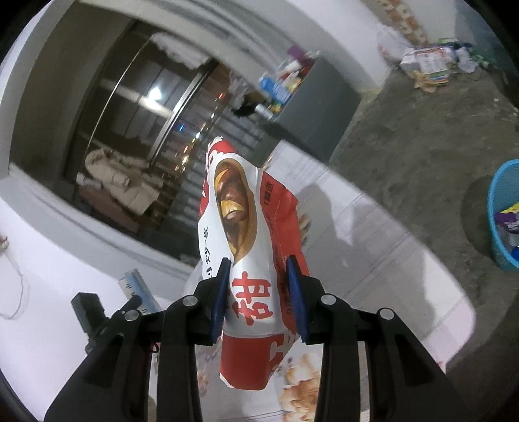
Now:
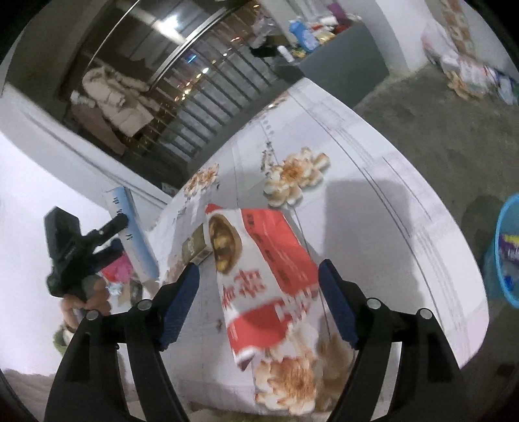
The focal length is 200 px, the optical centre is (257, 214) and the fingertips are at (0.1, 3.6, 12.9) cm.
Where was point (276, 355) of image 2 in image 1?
[293, 380]
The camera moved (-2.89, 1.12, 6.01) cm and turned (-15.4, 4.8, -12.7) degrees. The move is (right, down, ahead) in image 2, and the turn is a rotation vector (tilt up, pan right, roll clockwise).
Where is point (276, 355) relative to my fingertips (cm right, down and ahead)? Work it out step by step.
In image 1: (293, 380)
Lens distortion: too large to triangulate
Depth by eye: about 14.9 cm
Right of the camera: about 1.7 cm
Down from the camera: about 12.9 cm
From the fingertips = (right, down, depth) - fingertips = (1.7, 12.9, 14.9) - (0.1, 3.6, 12.9) = (1.6, 9.3, 2.0) cm
Between the fingers? no
